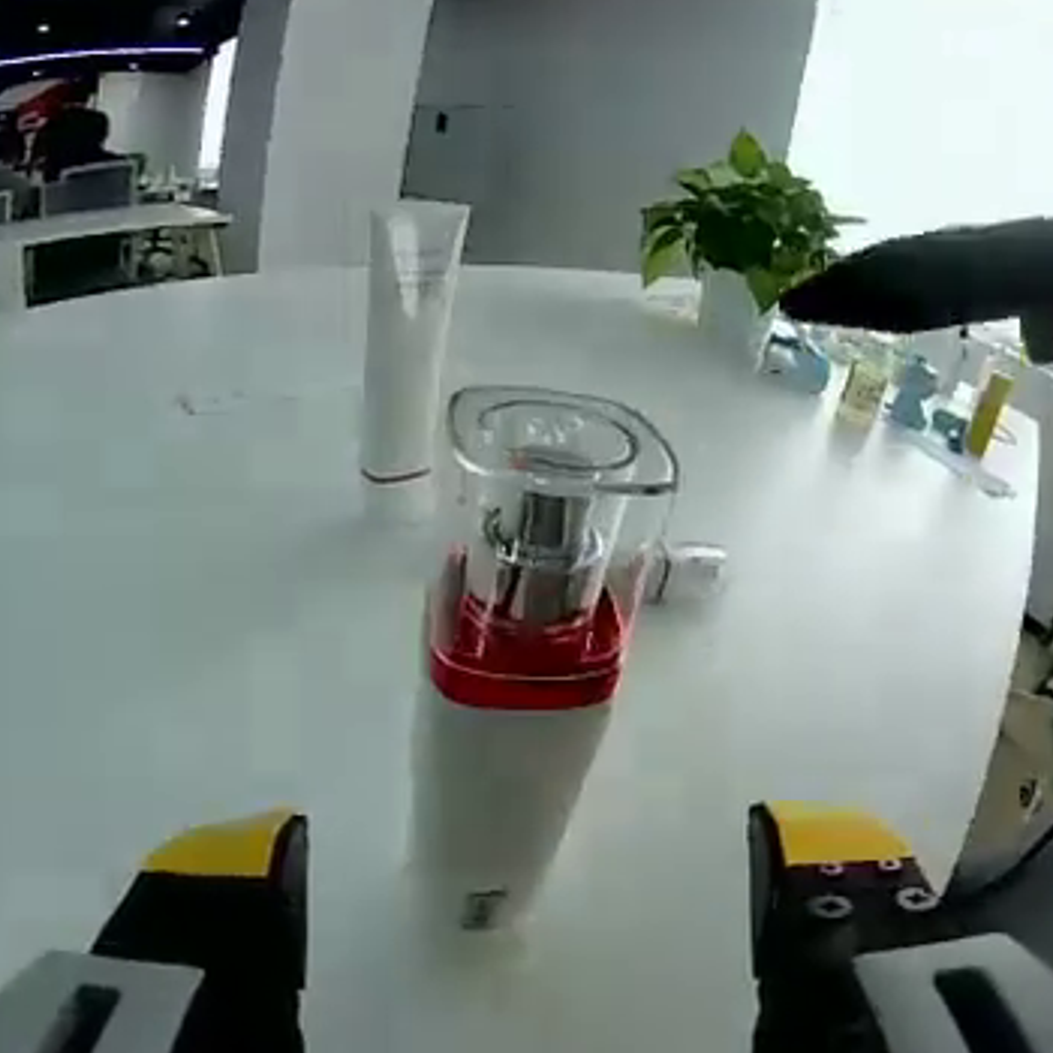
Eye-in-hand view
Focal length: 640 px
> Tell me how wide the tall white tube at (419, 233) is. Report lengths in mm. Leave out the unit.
40
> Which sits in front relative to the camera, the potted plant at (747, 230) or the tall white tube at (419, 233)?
tall white tube
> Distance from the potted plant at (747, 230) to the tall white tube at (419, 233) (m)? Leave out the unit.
0.82
